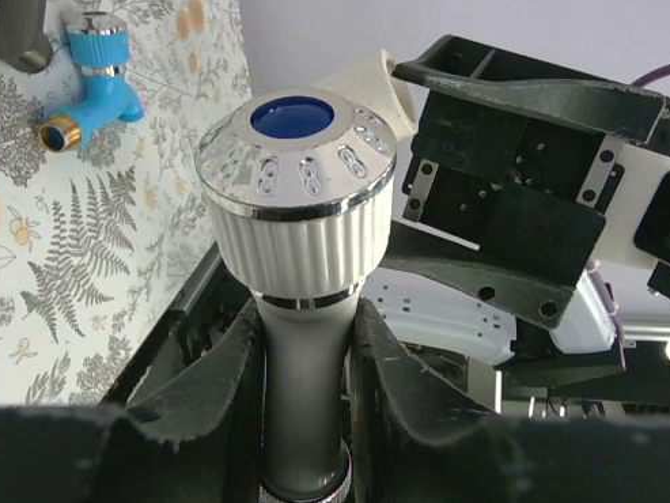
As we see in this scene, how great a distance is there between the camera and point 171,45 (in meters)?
0.49

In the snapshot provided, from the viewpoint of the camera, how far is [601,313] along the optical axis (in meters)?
0.50

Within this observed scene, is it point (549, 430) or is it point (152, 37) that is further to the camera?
point (152, 37)

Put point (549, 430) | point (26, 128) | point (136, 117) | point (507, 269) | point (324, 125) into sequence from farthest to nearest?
1. point (136, 117)
2. point (26, 128)
3. point (507, 269)
4. point (324, 125)
5. point (549, 430)

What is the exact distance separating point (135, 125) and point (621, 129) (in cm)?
36.0

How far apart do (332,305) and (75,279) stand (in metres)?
0.31

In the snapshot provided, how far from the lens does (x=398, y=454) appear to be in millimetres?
72

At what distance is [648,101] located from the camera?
226 mm

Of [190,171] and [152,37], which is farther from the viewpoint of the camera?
[190,171]

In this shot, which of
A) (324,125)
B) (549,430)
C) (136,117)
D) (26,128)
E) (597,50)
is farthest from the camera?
(597,50)

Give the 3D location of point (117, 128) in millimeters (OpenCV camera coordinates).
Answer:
(-171, -96, 408)

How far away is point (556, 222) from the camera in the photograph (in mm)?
262

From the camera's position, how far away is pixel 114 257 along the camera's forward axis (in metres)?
0.41

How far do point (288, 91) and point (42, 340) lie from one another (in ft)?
0.99

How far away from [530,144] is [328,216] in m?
0.21

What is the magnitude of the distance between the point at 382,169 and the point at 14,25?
28.4 centimetres

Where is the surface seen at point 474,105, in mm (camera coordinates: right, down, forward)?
(69, -72, 262)

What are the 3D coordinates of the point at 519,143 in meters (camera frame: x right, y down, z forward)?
(0.093, -0.054, 0.269)

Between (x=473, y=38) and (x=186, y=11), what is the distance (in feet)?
1.25

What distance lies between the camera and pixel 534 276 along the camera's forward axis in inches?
10.19

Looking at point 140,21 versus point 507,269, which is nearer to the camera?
point 507,269

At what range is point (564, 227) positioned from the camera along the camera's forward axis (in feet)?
0.86

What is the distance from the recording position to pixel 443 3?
686mm
